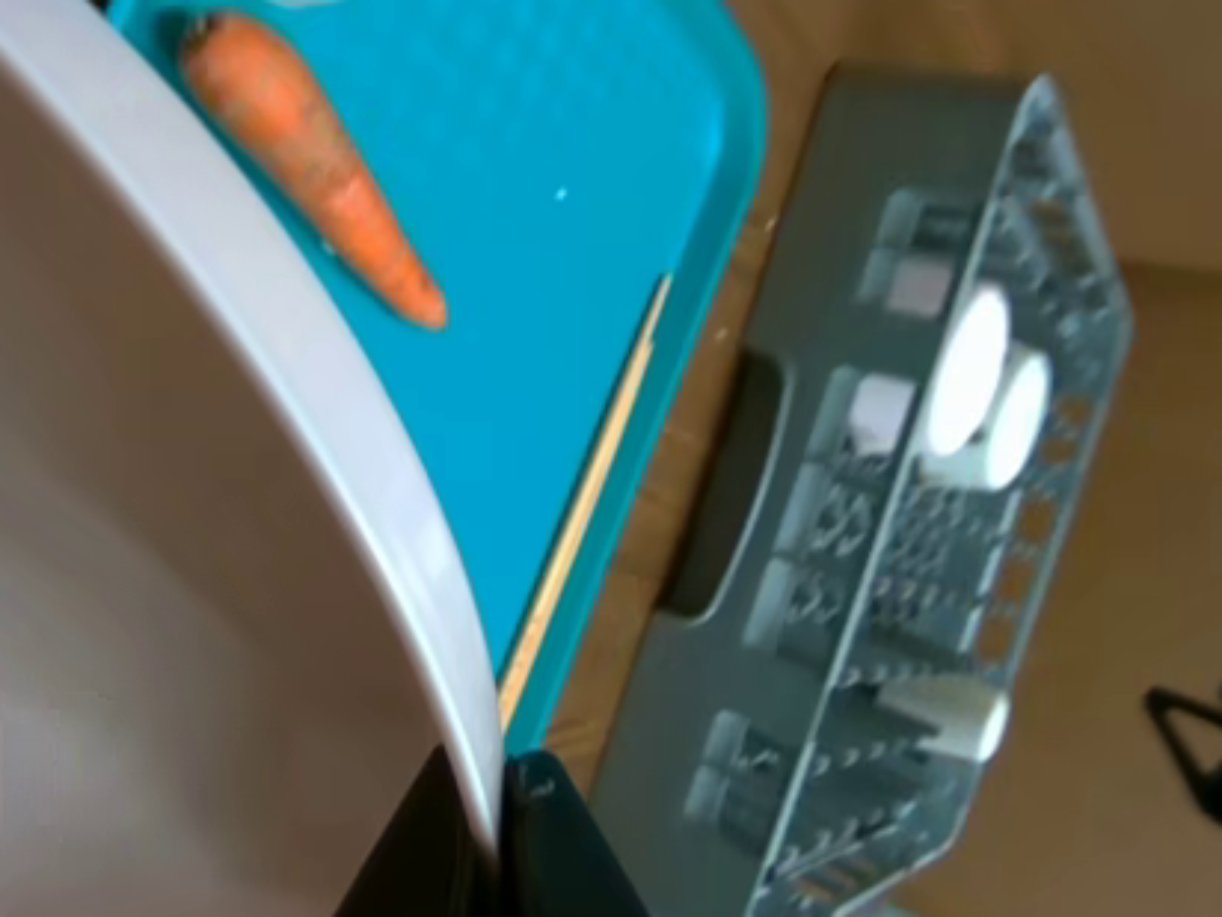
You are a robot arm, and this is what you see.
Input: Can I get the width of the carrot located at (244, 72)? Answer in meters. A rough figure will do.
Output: 0.02 meters
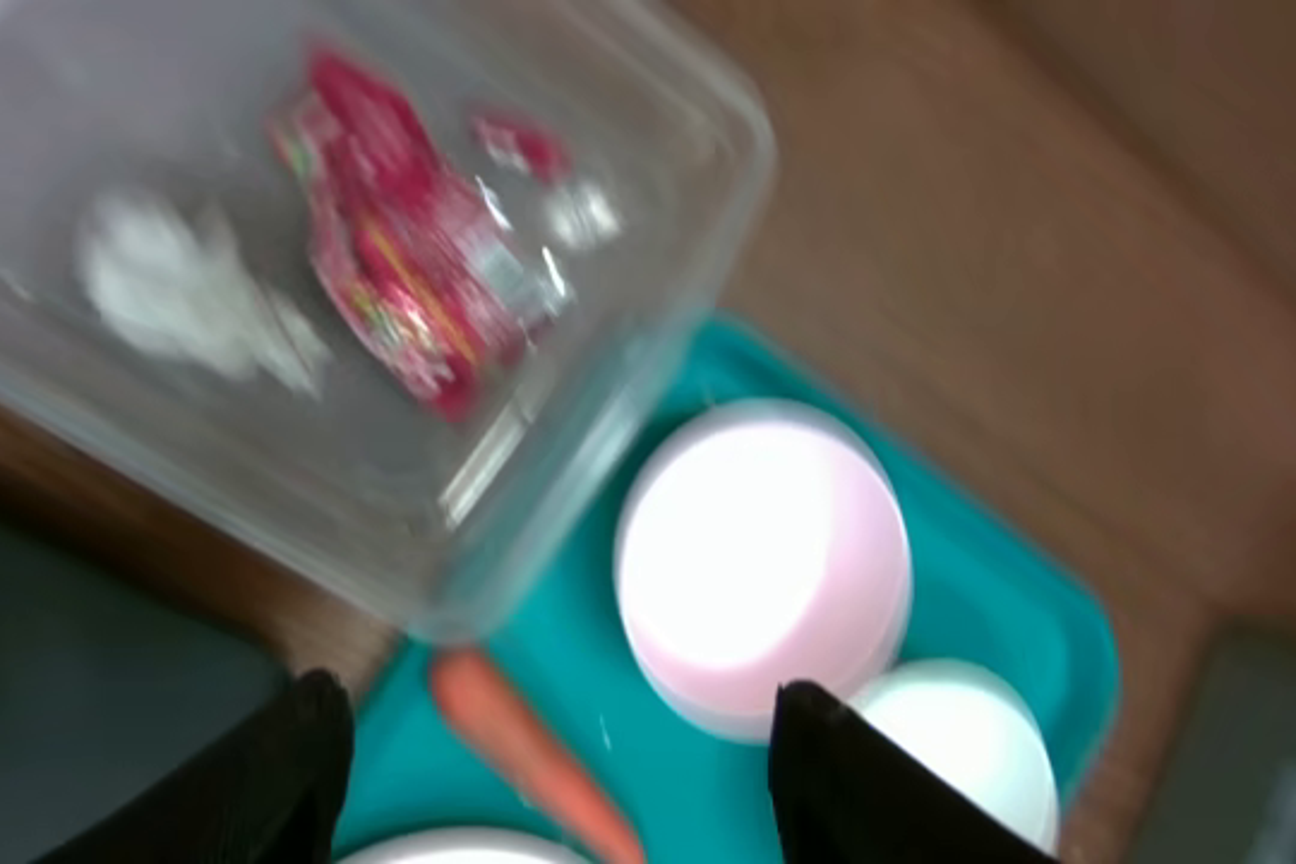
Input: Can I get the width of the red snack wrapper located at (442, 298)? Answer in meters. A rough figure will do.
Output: 0.07 meters
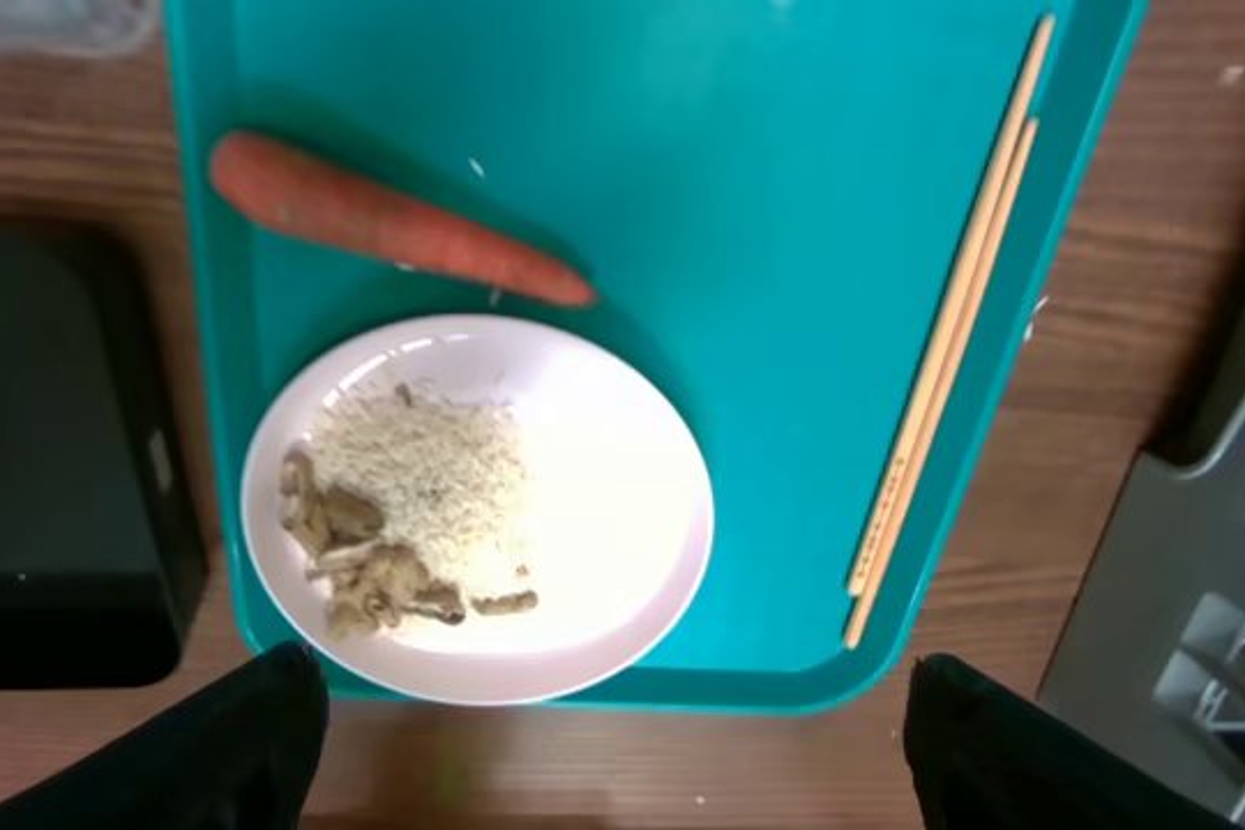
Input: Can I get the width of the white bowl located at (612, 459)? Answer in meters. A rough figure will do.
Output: 0.19 meters
